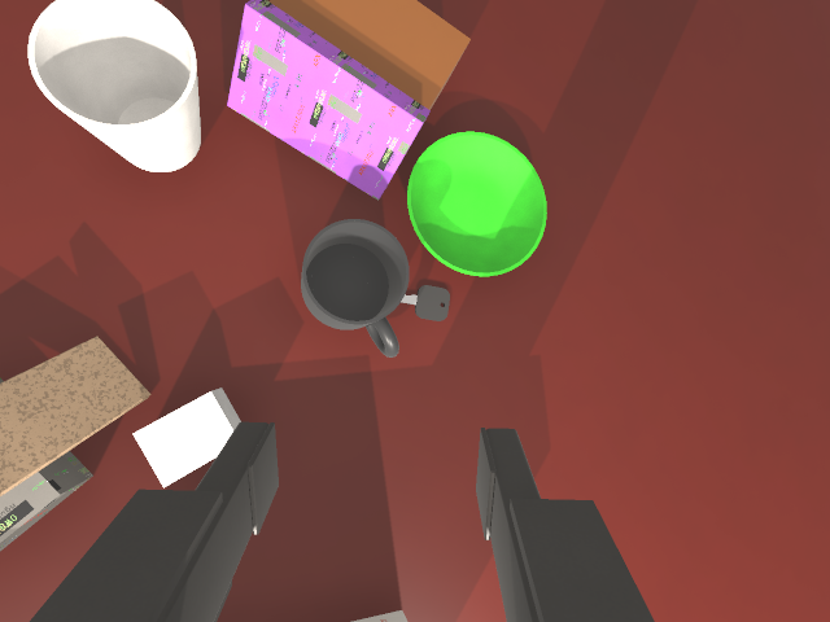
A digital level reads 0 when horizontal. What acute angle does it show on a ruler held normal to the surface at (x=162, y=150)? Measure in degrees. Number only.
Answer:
8
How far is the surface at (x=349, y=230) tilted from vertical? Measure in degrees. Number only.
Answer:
0
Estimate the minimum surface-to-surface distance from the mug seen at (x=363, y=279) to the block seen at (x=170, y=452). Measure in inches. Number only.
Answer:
3.3
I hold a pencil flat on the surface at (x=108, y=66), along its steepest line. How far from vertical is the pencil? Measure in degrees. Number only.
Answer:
8
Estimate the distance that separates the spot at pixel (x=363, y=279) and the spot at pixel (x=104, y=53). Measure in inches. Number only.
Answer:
8.7
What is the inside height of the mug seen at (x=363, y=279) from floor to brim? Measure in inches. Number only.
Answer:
2.3
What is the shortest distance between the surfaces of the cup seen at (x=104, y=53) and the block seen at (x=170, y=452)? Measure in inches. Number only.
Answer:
6.1
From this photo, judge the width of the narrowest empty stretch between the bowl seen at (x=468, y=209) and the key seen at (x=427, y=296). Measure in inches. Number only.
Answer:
0.8
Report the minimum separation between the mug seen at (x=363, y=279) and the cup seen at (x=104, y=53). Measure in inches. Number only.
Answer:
4.0
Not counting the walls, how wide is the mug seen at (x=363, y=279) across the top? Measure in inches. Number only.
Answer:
2.6
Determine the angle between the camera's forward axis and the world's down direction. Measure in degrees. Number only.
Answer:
16
